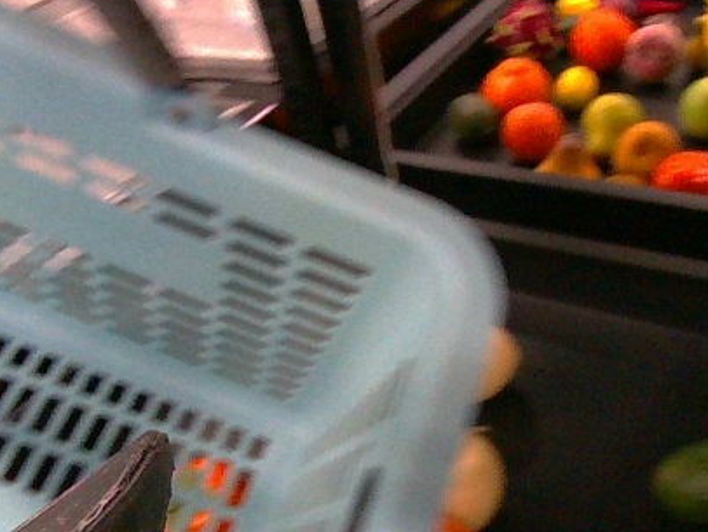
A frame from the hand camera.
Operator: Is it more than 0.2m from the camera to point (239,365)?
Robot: Yes
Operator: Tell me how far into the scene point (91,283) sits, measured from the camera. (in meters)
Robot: Approx. 0.35m
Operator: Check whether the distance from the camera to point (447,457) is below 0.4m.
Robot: Yes
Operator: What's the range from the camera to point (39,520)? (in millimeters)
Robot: Approx. 77mm
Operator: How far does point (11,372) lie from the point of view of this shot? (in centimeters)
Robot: Approx. 38cm
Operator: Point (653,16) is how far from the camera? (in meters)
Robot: Approx. 1.26m
